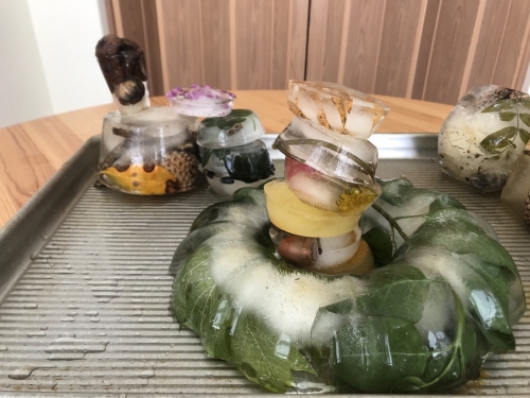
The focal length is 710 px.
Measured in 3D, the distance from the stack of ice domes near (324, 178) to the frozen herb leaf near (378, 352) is 0.114 metres.
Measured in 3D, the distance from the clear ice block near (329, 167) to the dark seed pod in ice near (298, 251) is 0.074 metres.
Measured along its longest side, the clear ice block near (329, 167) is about 0.074 metres.
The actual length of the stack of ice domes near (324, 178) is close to 0.122 metres.
